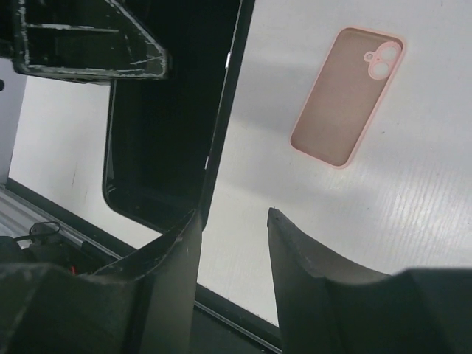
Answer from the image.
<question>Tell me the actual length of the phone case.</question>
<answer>around 147mm</answer>
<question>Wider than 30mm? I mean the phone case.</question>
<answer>yes</answer>
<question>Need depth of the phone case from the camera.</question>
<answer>around 321mm</answer>
